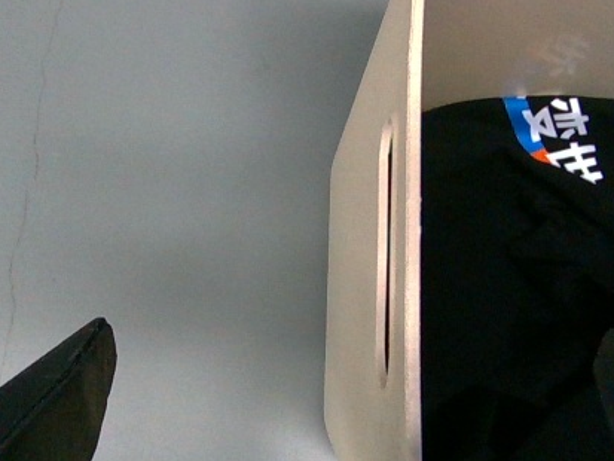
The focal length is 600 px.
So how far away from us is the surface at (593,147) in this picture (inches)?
13.5 inches.

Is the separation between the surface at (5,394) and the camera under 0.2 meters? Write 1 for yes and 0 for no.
1

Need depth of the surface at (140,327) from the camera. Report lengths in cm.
34.1 centimeters.

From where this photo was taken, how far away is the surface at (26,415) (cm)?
7.4 centimeters.

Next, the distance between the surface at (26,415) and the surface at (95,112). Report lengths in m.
0.324 meters.

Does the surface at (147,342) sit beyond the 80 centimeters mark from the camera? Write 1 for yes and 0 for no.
0

